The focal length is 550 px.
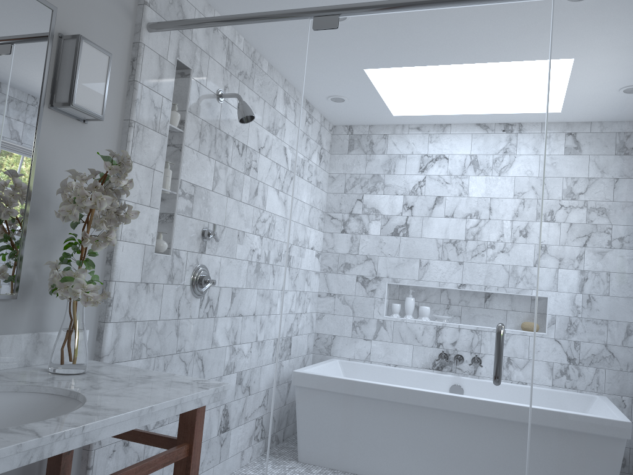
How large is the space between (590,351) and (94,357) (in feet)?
15.7

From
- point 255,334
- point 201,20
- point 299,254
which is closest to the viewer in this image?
point 201,20

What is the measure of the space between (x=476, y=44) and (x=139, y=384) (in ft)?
17.9

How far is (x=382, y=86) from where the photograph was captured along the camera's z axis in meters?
6.67

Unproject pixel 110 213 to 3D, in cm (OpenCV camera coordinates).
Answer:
(-65, -8, 172)

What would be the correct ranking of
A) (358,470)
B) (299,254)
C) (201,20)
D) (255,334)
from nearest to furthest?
(201,20), (358,470), (255,334), (299,254)

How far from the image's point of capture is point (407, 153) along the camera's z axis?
6.75 m

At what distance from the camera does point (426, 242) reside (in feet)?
20.2

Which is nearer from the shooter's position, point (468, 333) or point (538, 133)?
point (468, 333)

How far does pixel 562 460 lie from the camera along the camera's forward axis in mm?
4329

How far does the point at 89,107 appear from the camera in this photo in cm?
192

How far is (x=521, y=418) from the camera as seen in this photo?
4.46 m

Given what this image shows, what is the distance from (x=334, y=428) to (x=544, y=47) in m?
4.43

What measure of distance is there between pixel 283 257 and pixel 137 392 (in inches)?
169

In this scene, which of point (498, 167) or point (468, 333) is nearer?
point (468, 333)

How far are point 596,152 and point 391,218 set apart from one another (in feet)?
7.96

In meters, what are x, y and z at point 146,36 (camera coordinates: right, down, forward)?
(-0.70, -0.83, 2.26)

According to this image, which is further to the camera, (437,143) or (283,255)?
(437,143)

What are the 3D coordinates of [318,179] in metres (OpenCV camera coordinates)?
(0.02, -0.71, 6.71)

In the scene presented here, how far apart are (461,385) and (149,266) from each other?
10.4 ft

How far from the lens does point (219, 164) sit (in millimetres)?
5786

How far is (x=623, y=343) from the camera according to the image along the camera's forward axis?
17.5 ft

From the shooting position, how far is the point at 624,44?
5.63 m
